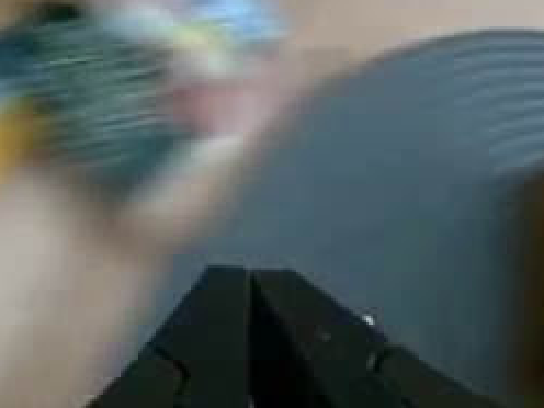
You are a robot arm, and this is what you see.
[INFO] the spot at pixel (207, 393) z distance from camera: 65 millimetres
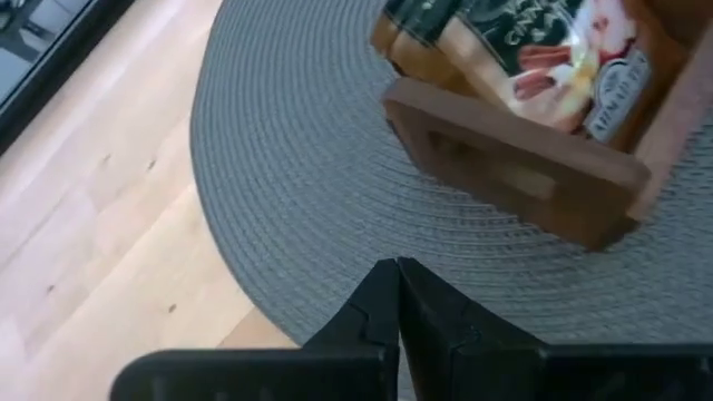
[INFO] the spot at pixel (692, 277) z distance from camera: 115 millimetres
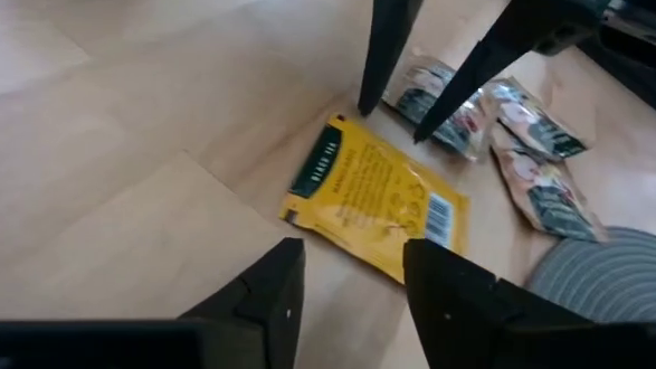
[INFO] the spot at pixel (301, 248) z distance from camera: 94 millimetres
